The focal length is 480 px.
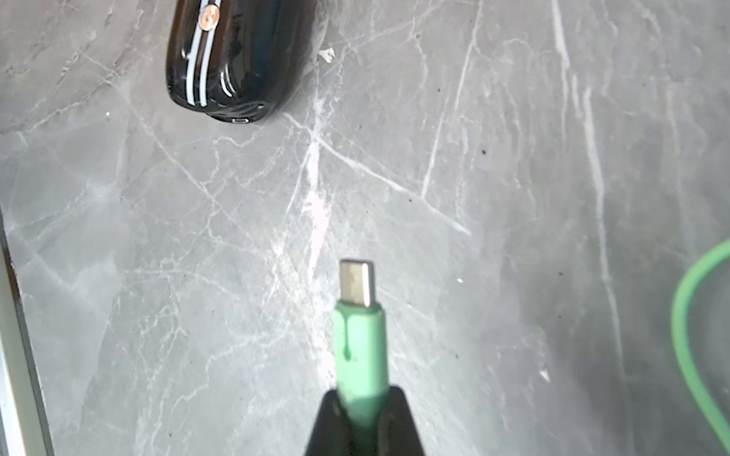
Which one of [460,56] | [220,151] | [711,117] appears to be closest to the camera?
[711,117]

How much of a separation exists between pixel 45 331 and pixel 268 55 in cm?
17.1

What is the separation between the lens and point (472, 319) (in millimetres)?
167

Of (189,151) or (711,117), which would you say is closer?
(711,117)

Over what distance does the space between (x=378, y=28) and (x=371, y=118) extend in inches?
1.40

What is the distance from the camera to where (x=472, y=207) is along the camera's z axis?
0.555 feet

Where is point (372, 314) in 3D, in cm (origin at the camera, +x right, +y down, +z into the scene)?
(0.1, 1.3, 8.8)

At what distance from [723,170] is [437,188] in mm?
87

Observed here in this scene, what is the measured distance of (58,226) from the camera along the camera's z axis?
9.76 inches

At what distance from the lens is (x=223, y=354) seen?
204 mm

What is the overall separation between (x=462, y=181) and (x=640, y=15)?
0.08m

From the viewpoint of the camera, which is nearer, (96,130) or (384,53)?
(384,53)

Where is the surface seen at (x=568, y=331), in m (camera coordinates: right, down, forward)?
(0.063, 0.028, 0.156)

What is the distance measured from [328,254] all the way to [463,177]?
0.192 ft

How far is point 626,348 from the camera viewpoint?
150 mm

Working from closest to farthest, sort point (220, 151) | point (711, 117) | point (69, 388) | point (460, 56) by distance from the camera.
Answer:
point (711, 117) → point (460, 56) → point (220, 151) → point (69, 388)

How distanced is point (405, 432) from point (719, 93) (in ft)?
0.45

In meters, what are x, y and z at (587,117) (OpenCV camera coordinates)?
(0.074, -0.035, 0.156)

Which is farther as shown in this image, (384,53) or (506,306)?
(384,53)

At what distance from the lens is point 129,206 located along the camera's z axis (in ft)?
0.76

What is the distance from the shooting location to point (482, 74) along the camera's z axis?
0.17 m

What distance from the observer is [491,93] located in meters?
0.17

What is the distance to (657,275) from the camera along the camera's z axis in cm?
14.8
